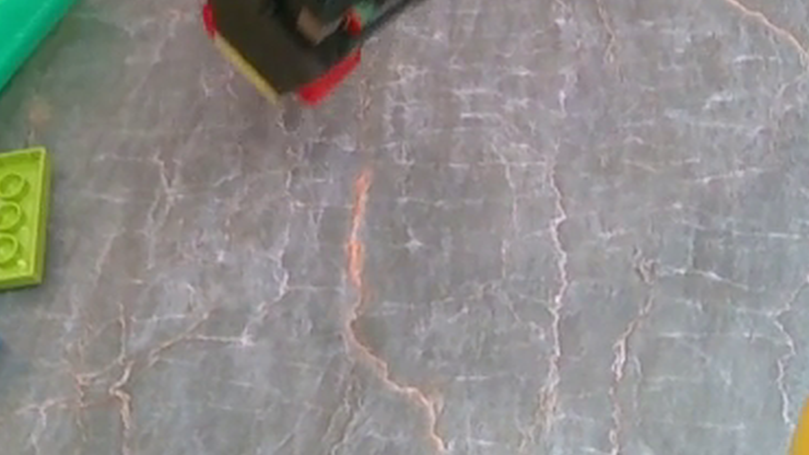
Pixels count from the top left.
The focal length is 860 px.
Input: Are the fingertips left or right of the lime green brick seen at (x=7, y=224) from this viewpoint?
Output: Right
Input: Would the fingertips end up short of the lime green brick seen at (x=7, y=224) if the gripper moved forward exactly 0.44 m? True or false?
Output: False
